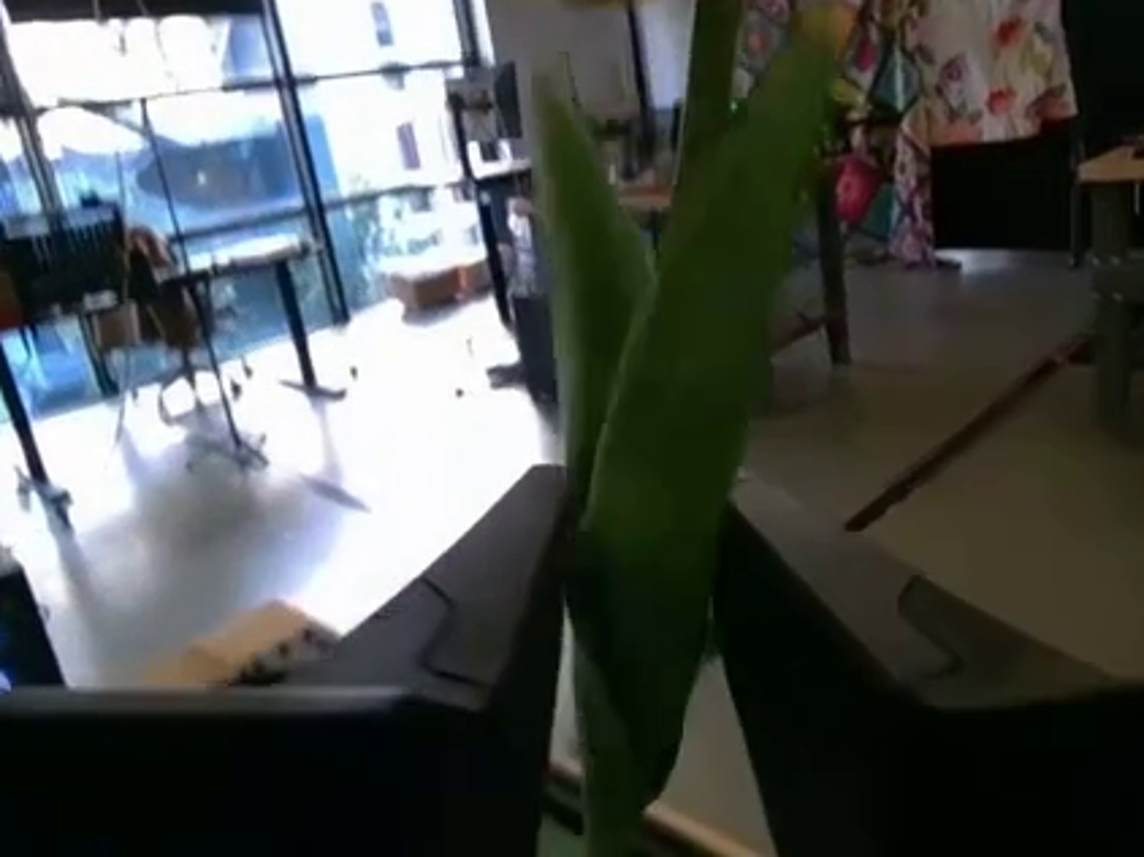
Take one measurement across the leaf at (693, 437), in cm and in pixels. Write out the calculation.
True span ≈ 1.5 cm
Edges: (605, 417), (742, 448)
Apparent span = √((742 - 605)² + (448 - 417)²) = 140 px
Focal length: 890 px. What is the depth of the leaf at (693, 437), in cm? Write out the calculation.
Distance = focal length × true span / apparent span = 890 × 1.5 / 140 = 9.5 cm
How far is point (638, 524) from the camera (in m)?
0.095
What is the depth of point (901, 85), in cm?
484.3
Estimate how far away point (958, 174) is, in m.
4.744
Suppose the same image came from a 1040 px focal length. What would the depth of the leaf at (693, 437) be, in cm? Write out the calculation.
Distance = focal length × true span / apparent span = 1040 × 1.5 / 140 = 11.1 cm
